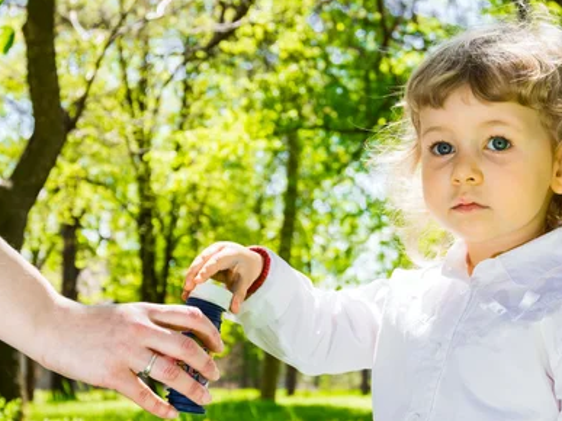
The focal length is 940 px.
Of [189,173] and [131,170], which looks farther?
[131,170]

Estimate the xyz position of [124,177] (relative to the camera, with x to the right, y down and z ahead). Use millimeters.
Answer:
(-2901, -603, 17651)

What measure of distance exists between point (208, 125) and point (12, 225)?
28.9 ft

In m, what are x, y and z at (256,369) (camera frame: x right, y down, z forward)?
(-1.15, 7.42, 43.87)

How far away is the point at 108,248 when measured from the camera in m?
23.8

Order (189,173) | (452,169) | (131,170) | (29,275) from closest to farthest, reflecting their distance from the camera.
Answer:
(29,275) → (452,169) → (189,173) → (131,170)

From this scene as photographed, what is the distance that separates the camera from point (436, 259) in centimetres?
254

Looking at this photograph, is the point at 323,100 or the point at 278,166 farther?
the point at 278,166

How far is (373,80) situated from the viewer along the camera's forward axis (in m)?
11.0

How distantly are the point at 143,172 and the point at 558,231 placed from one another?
14491 mm

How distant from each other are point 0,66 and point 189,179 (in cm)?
448

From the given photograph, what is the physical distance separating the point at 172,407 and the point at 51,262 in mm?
25379

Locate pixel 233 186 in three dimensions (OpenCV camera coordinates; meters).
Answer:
(-0.94, -0.47, 18.64)

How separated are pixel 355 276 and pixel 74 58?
5836 millimetres

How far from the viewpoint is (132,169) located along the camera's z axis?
16825 millimetres

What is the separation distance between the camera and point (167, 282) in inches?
812

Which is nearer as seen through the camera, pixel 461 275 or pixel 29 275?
pixel 29 275

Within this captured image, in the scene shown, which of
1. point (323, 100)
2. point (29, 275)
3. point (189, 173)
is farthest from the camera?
point (189, 173)

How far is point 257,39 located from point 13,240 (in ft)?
19.3

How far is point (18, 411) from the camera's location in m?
7.95

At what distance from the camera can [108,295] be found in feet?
82.6

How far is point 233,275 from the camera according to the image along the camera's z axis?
2.19 m

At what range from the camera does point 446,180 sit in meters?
2.07
